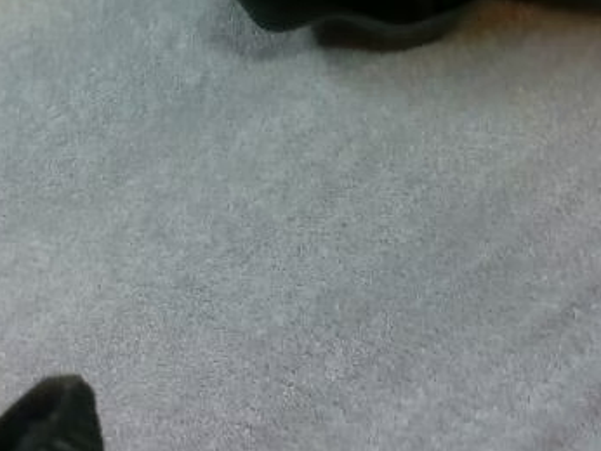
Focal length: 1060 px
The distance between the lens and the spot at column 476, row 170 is 54 centimeters.
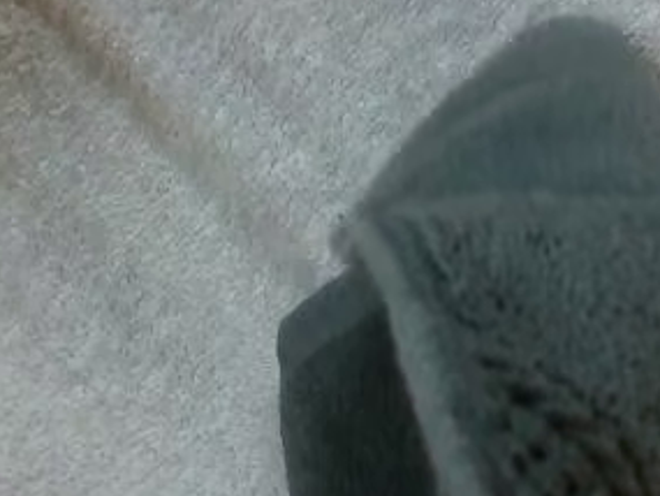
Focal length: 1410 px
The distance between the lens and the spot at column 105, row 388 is 45 centimeters.
